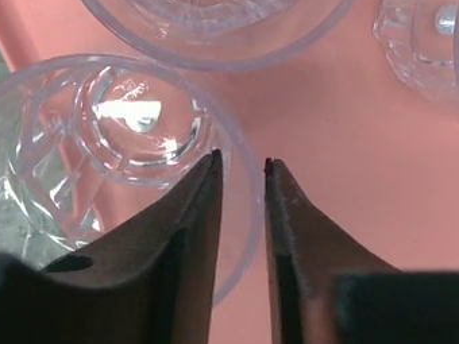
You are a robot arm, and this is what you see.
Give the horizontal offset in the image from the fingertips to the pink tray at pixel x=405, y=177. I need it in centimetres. 7.3 centimetres right, roughly.
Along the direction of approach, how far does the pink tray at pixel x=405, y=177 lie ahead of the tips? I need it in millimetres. Still 55 millimetres.
